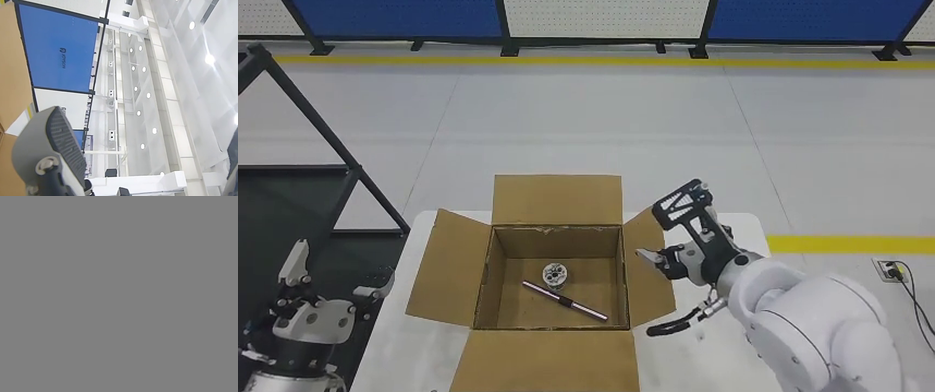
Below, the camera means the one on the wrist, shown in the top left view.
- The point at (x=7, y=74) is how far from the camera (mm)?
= 419
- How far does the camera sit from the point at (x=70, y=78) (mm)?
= 3134
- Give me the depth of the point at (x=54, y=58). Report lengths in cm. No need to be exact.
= 282
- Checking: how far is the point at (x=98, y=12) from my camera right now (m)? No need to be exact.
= 2.34
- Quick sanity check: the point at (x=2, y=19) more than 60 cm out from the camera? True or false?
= false
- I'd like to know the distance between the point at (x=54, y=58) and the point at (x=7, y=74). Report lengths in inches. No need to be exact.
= 101
